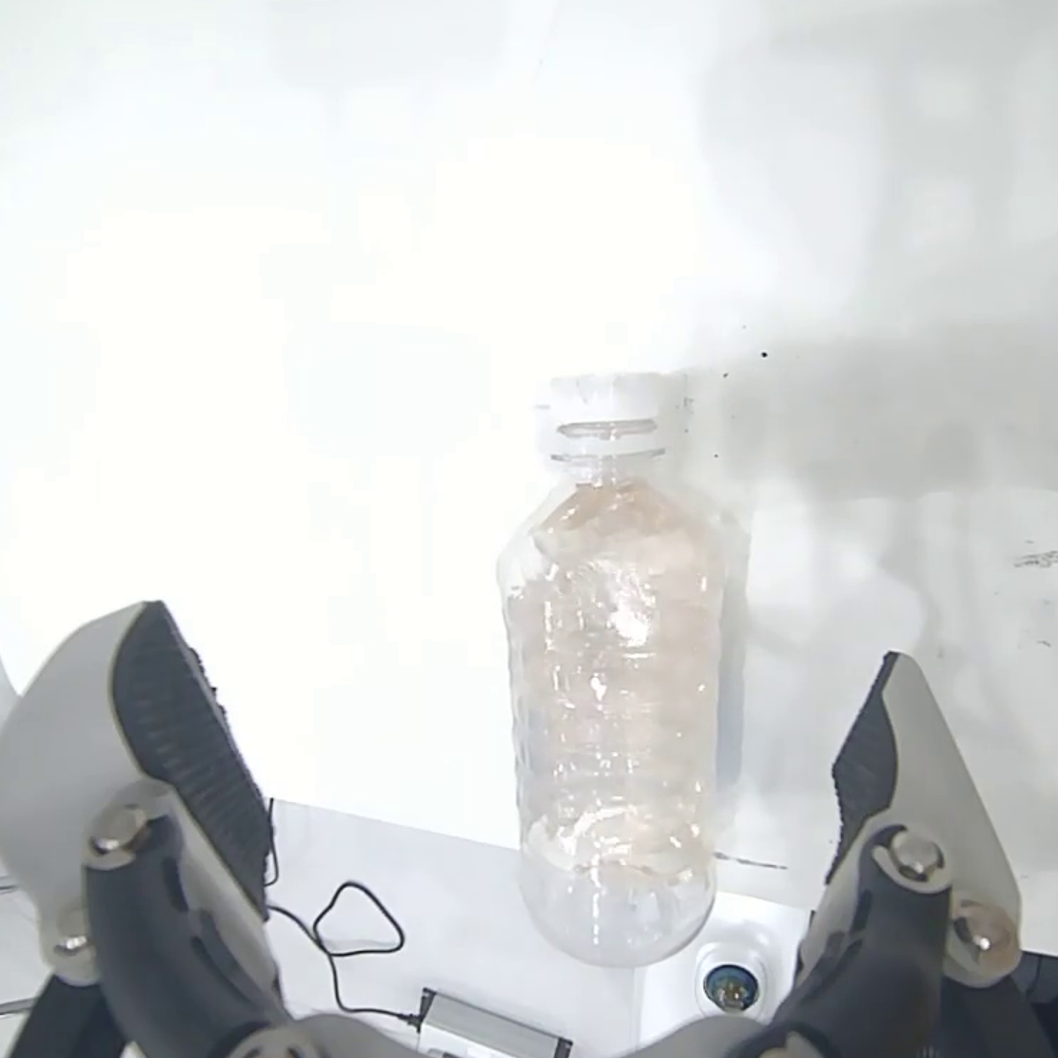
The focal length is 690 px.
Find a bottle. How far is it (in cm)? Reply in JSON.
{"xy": [612, 579], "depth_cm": 19.1}
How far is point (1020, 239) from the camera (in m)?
0.171
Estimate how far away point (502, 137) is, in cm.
19.4
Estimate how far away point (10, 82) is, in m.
0.223
